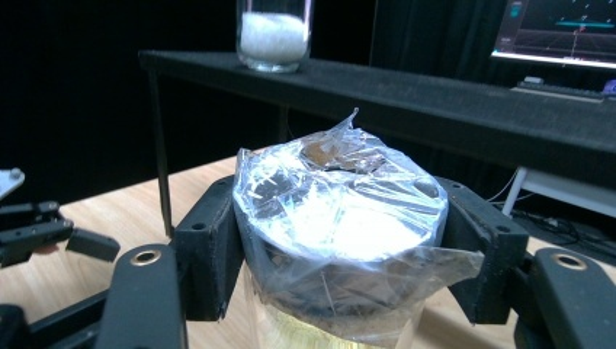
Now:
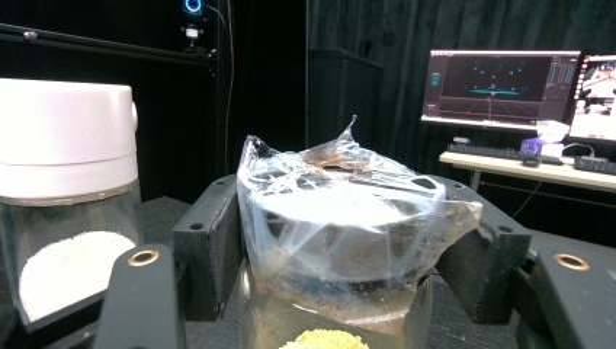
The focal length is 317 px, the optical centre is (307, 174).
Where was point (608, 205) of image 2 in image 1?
out of view
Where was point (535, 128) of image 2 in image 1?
out of view
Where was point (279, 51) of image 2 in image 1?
out of view
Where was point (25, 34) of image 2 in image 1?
out of view
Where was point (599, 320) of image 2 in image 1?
on the gripper
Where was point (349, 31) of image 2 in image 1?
out of view
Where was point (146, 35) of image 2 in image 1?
out of view
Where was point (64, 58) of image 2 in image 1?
out of view
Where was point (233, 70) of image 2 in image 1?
out of view
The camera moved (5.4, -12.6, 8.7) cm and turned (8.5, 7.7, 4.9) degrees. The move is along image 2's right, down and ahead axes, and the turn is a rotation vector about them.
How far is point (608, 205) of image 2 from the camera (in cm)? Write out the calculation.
In image 1: out of view, so can't triangulate
Depth by eye ≈ 135.6 cm
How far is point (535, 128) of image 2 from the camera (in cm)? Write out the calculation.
In image 1: out of view, so can't triangulate
Depth by eye ≈ 141.8 cm
